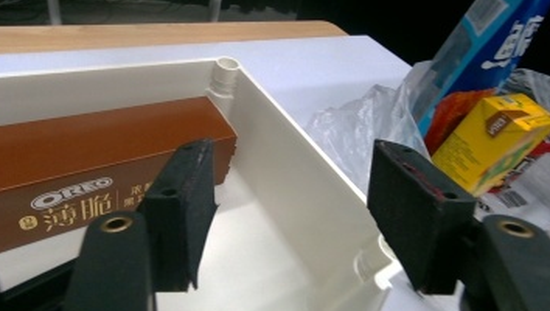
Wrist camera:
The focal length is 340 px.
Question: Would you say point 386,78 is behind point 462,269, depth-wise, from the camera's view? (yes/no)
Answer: Yes.

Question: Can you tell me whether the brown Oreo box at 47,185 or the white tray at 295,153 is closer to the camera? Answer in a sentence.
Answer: Pretty sure it's the brown Oreo box.

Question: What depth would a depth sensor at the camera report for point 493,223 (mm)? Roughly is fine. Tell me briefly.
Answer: Roughly 70 millimeters.

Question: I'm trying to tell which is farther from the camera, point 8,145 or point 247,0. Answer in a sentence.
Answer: Point 247,0, it's more distant.

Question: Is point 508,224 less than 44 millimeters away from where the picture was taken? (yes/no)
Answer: No.

